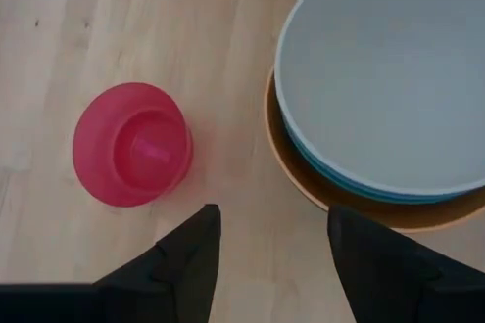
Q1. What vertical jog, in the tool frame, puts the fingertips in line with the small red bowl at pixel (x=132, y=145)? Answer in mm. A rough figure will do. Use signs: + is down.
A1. +42

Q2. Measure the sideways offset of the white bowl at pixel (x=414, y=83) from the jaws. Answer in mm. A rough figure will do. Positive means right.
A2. +90

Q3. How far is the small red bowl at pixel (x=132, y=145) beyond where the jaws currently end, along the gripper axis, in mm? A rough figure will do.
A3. 230

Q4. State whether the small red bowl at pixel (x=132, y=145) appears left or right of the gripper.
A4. left

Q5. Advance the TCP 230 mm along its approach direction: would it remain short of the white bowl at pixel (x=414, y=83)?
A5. no

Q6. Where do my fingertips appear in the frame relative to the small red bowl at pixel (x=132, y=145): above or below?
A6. below

